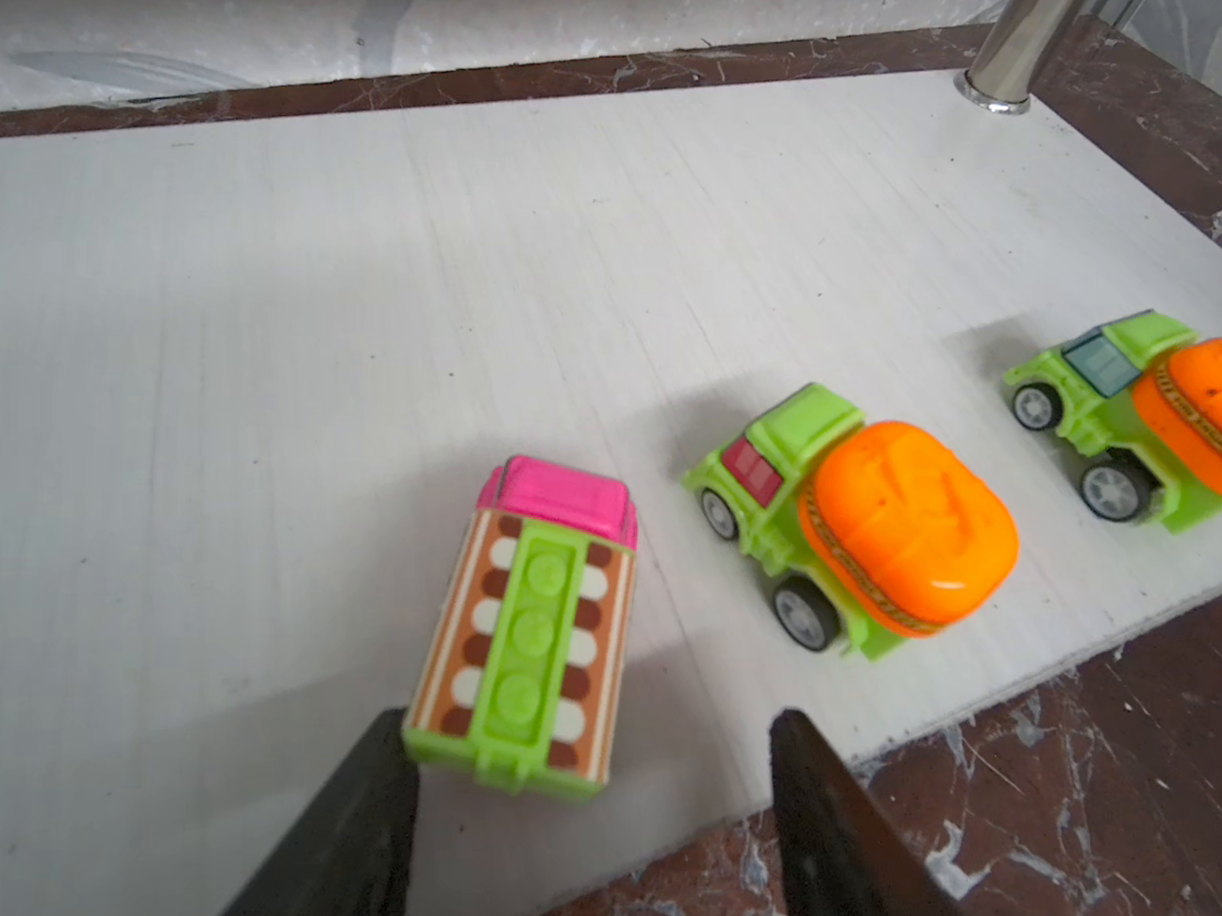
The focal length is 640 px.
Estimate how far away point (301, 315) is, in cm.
15.0
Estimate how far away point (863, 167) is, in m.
0.221
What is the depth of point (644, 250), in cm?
18.0
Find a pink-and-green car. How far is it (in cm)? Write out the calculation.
Location: (524, 637)
Opposite edges: (446, 604), (623, 652)
Size in pixels = sqrt((623 - 446)^2 + (652 - 604)^2) = 183 px
True size: about 2.4 cm
Depth = focal length * true size / size in pixels = 640 * 2.4 / 183 = 8.4 cm
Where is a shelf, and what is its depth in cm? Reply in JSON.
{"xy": [192, 292], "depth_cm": 15.0}
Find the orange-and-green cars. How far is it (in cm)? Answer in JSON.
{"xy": [866, 528], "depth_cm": 9.7}
